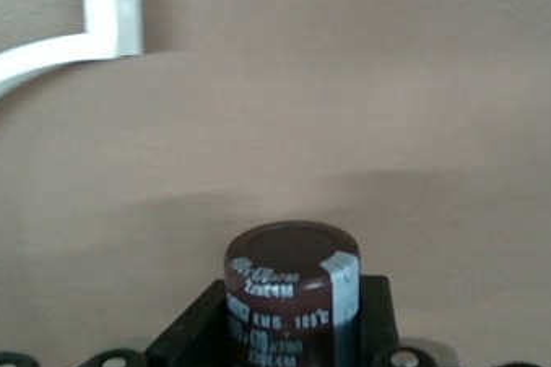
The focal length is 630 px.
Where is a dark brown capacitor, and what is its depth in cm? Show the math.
Position in the image: (291, 333)
Endpoints: (231, 345), (358, 345)
Span in the image = 358 - 231 = 127 px
Physical span ≈ 2.6 cm
Depth = focal length × physical span / span in the image = 630 × 2.6 / 127 = 12.9 cm
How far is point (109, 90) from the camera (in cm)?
19.2
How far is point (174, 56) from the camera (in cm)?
19.2
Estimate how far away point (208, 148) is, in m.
0.20
